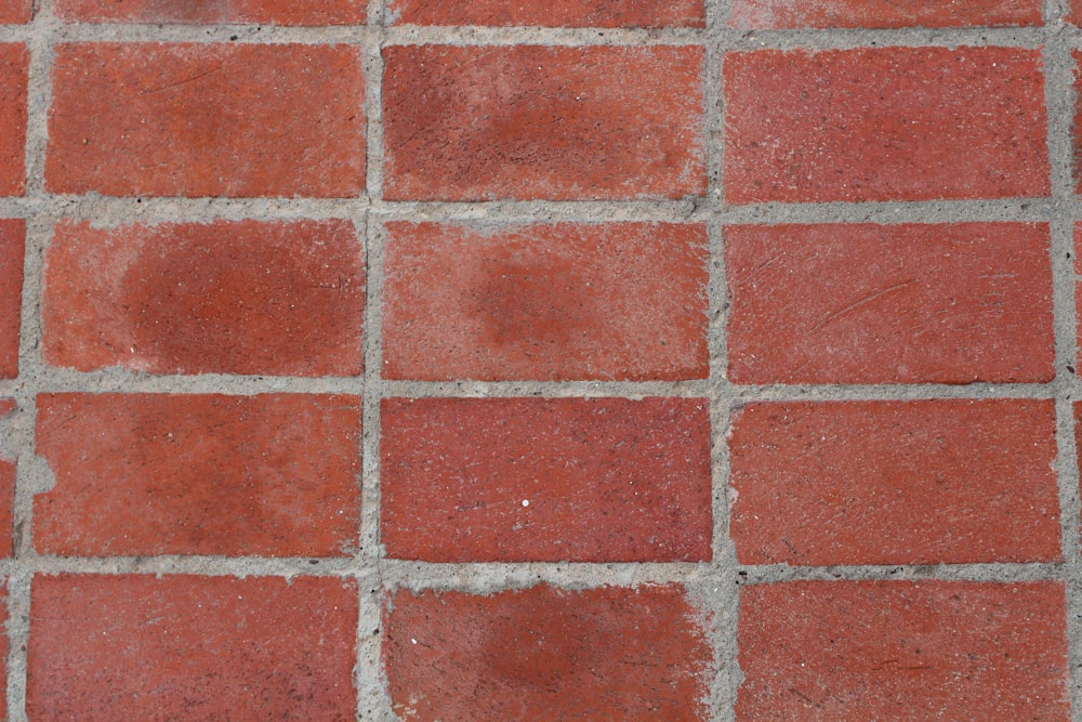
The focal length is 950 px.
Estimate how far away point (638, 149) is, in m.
0.584
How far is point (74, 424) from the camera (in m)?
0.581
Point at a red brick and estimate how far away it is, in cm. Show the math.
Position in the image: (545, 303)
Edges: (386, 303), (704, 300)
Span in the image = √((704 - 386)² + (303 - 300)²) = 318 px
Physical span ≈ 19.4 cm
Distance = focal length · physical span / span in the image = 950 · 19.4 / 318 = 58.0 cm
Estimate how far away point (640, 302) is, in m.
0.582
